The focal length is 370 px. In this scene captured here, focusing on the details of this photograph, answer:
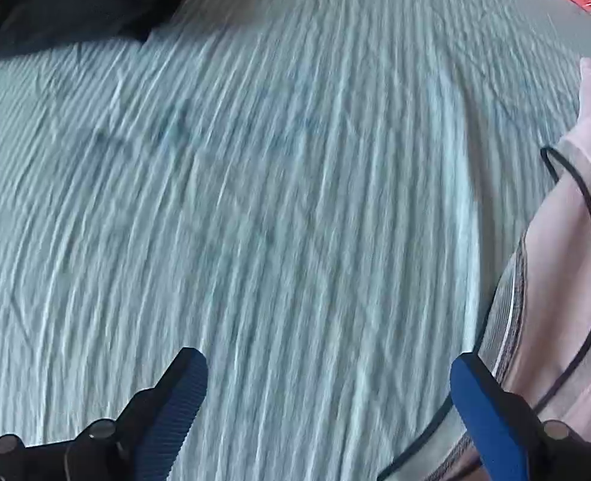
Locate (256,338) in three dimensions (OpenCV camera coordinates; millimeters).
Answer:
(-19, 45, 167)

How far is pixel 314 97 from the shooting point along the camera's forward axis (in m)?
0.210

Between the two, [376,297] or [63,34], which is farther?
[63,34]

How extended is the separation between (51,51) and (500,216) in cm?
35.6

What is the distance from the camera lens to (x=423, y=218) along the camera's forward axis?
7.37 inches

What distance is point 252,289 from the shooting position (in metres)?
0.174

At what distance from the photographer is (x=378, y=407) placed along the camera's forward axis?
157 mm

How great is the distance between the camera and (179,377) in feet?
0.292

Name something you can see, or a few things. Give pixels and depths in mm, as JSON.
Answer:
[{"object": "bedspread", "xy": [265, 149], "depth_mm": 198}]

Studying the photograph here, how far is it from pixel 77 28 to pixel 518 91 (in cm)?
33.2

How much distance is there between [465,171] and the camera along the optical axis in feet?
0.632

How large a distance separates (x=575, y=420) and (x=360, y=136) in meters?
0.210

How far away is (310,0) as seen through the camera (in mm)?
243

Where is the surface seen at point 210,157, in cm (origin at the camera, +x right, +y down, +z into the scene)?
(-4.7, -4.6, 19.6)

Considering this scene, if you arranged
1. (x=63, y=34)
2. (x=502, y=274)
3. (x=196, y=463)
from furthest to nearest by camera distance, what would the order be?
1. (x=63, y=34)
2. (x=502, y=274)
3. (x=196, y=463)

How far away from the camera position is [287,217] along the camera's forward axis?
0.186 metres

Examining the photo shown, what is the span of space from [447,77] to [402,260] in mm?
137
